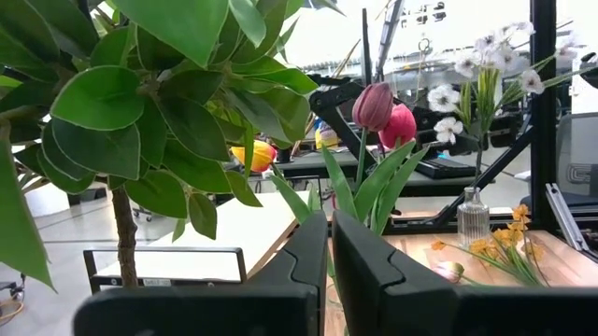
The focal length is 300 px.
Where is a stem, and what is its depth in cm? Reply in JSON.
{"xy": [125, 224], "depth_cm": 16.5}
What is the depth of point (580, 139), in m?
1.772
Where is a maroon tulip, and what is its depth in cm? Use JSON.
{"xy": [372, 107], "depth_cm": 28.7}
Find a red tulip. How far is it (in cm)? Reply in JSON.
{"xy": [402, 127], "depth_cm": 29.8}
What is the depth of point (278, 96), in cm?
12.8
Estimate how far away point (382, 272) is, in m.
0.063
